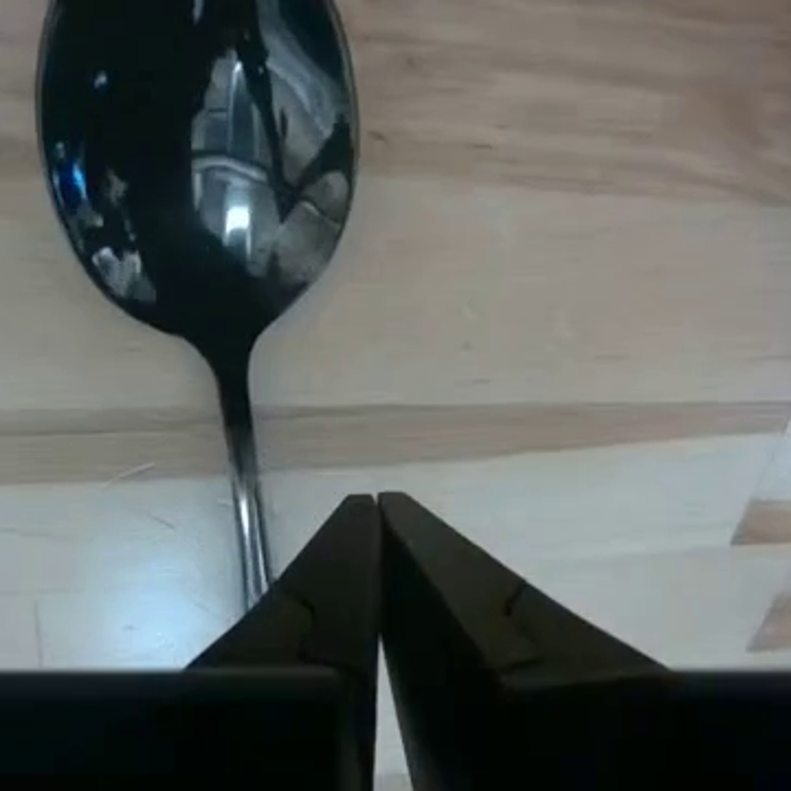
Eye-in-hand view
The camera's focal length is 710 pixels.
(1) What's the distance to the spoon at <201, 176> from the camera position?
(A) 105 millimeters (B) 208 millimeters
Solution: (A)
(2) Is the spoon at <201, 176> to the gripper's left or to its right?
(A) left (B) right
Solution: (A)
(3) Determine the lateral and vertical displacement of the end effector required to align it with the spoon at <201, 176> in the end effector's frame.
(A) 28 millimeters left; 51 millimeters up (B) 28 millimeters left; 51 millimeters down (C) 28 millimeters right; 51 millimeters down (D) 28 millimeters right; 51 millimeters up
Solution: (A)
